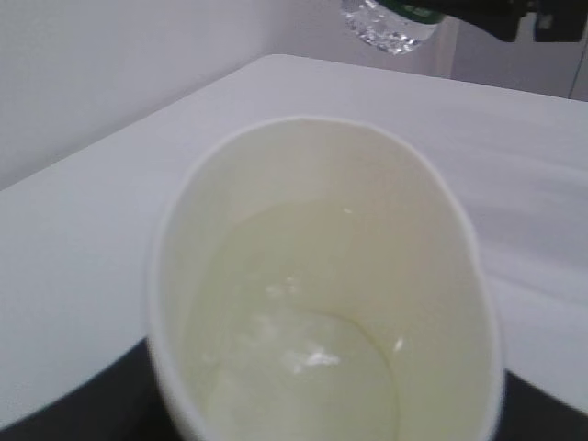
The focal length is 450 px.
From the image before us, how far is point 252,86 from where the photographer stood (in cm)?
56.9

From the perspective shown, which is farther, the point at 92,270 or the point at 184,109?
the point at 184,109

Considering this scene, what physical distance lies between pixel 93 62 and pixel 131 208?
0.543 ft

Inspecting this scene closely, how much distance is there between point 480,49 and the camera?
57.50 inches

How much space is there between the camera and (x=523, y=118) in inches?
18.75

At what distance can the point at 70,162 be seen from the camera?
42.3 cm

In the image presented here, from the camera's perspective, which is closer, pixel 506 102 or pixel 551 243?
pixel 551 243

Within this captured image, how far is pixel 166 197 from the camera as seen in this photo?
0.38m

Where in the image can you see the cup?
(322, 286)

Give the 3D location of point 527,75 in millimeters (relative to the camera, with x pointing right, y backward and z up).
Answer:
(743, -1451, 413)

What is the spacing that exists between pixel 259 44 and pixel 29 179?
372 millimetres

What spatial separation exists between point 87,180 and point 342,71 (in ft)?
1.18

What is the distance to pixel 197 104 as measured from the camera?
52.7 centimetres

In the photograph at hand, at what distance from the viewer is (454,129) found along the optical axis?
18.13 inches

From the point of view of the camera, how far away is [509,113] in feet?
1.60

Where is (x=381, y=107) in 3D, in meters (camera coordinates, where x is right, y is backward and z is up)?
(0.098, -0.509, 0.111)

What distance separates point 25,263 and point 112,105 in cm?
21.3
